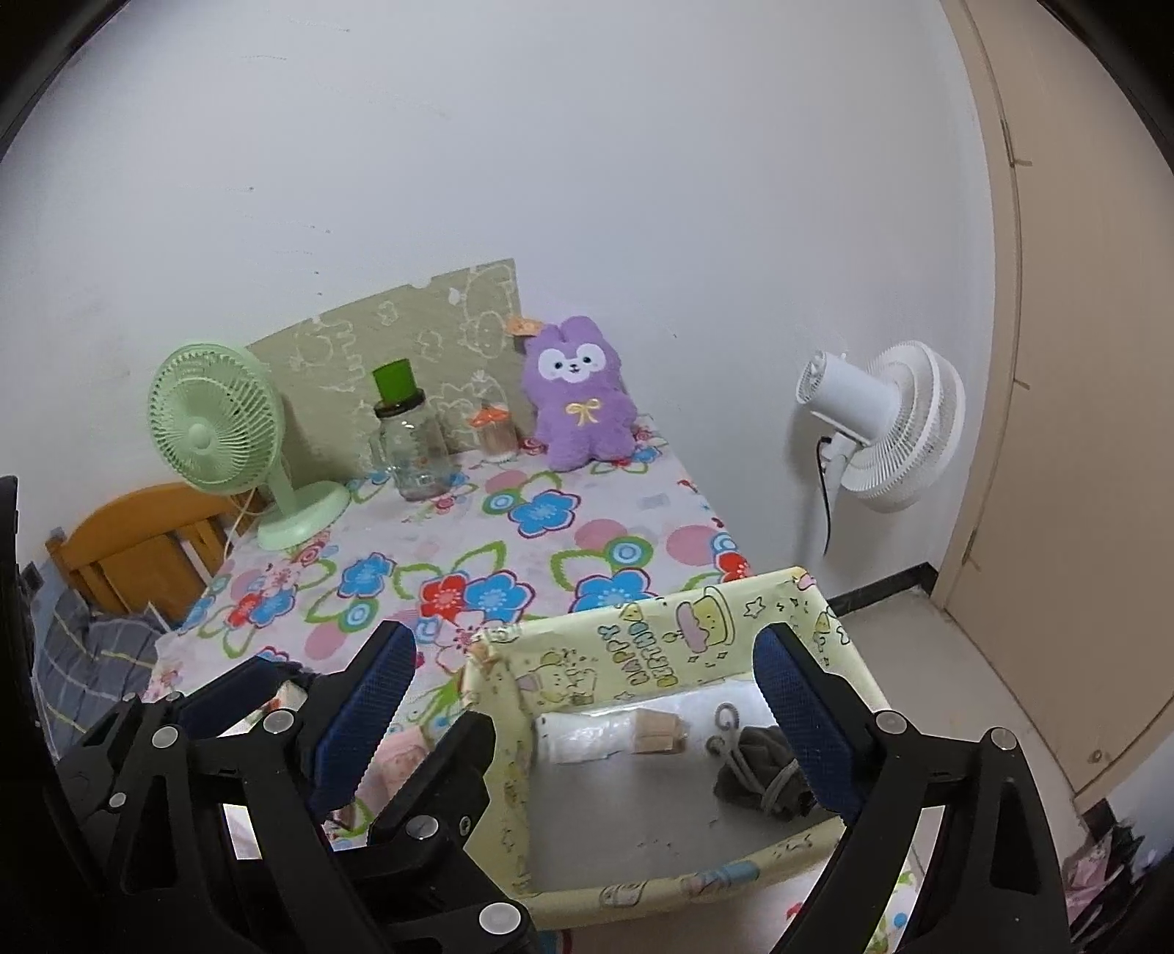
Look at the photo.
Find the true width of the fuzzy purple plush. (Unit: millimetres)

118

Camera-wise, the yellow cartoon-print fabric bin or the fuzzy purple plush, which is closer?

yellow cartoon-print fabric bin

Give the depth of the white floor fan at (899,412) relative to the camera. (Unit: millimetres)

548

